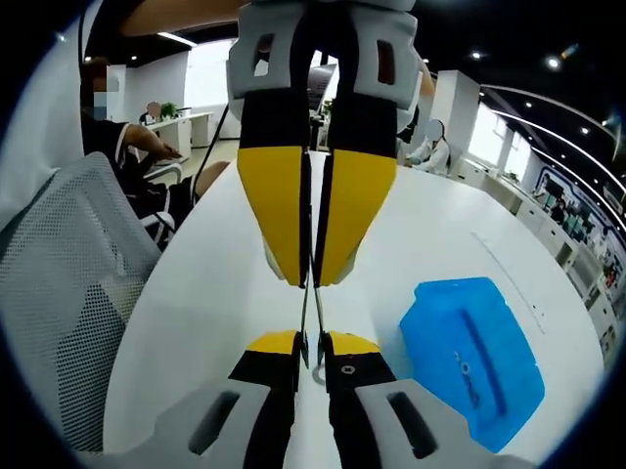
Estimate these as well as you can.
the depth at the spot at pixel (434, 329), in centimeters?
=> 12.5 centimeters.
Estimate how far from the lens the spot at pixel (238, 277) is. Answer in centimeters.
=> 20.2 centimeters.
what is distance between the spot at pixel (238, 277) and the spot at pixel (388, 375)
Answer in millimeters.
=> 177 millimeters.
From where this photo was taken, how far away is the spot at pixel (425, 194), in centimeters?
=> 50.1 centimeters.
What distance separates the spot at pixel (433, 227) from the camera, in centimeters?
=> 35.5 centimeters.
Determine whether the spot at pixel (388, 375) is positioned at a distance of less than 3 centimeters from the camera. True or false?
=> False.
